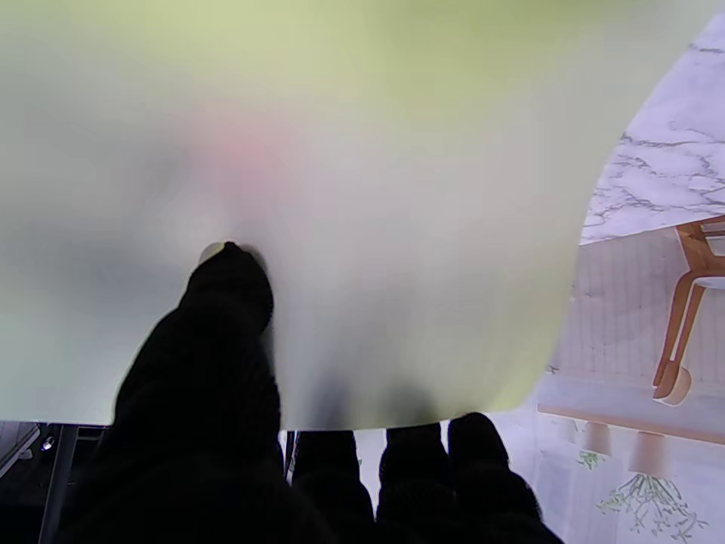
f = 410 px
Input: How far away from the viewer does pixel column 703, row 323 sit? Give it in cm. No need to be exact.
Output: 50
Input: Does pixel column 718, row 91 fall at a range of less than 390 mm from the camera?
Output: yes
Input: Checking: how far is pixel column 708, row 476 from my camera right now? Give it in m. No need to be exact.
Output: 0.47
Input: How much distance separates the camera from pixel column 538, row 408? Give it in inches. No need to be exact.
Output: 24
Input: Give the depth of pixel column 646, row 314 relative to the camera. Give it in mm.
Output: 536
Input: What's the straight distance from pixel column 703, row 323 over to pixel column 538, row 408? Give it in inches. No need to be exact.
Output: 9
